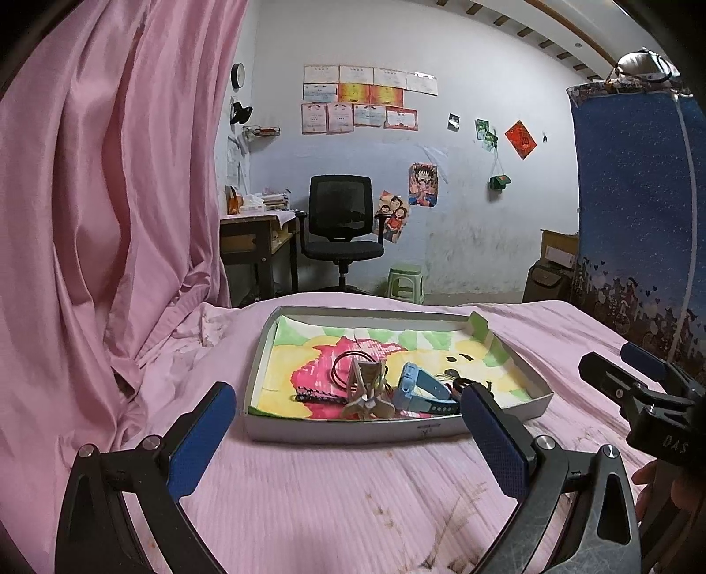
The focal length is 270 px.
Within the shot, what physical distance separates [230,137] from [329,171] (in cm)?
83.4

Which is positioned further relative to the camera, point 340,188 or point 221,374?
point 340,188

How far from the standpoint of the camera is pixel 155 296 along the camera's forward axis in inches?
23.63

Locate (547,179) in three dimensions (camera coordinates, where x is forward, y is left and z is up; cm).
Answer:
(203.1, -208.0, 133.5)

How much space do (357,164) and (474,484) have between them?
85.06 inches

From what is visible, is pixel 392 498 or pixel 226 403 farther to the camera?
pixel 392 498

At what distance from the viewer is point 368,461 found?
0.669 feet

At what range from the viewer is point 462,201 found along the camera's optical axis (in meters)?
2.083

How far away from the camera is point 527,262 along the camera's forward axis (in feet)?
7.666

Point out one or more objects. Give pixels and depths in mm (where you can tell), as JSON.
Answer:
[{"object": "black office chair", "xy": [342, 225], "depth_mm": 1874}, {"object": "thin dark ring", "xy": [348, 362]}, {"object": "blue hanging", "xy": [635, 199]}, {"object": "blue watch", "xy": [419, 388]}, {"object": "pink curtain", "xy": [101, 221]}, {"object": "shallow grey tray", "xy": [335, 430], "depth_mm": 211}]

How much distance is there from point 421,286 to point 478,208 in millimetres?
940

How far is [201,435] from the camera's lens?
7.6cm

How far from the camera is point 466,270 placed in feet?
7.564

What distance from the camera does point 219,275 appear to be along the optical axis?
92.5 cm

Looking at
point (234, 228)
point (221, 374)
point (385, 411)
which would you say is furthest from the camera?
point (234, 228)

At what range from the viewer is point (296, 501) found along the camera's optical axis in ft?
0.516

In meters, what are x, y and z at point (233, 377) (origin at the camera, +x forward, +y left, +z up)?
(0.299, 0.138, -0.083)

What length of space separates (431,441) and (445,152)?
234.5 centimetres
